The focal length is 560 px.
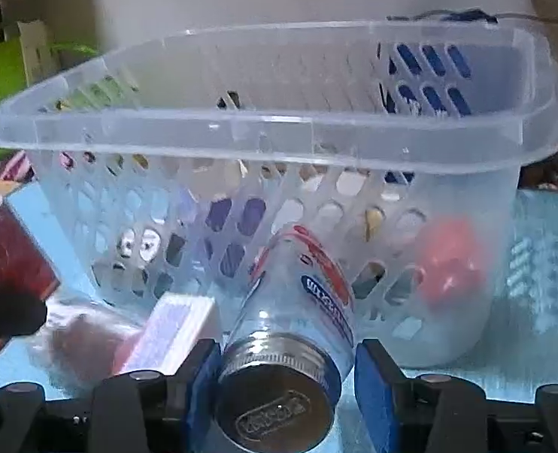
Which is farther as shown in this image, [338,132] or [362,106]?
[362,106]

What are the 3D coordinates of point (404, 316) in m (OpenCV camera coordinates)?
(0.055, 0.040, 0.242)

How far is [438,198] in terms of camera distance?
201 mm

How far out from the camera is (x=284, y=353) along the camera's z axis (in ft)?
0.393

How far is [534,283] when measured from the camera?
29.8 cm

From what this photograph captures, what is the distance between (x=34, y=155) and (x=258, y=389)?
0.221 metres

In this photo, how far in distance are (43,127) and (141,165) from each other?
55 millimetres

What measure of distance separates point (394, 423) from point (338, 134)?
0.114 meters

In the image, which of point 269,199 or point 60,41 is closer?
point 269,199

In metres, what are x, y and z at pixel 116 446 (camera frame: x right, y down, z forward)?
(-0.023, 0.031, 0.073)

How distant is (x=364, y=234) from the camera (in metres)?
0.223

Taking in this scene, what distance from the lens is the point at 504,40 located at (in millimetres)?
307

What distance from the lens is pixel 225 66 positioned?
40.1cm

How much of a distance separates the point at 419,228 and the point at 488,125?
0.053 m

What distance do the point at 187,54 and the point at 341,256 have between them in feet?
0.802

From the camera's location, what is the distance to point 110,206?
0.911ft

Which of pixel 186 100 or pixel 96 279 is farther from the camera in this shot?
pixel 186 100

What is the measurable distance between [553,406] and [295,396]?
0.055m

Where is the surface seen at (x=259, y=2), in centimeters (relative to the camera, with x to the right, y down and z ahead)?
(-3.9, -44.4, 105.3)

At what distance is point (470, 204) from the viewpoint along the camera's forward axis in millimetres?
201

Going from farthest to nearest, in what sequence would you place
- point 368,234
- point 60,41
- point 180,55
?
point 60,41, point 180,55, point 368,234

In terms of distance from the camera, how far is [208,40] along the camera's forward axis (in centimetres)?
39.8

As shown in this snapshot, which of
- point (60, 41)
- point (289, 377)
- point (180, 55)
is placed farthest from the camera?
point (60, 41)
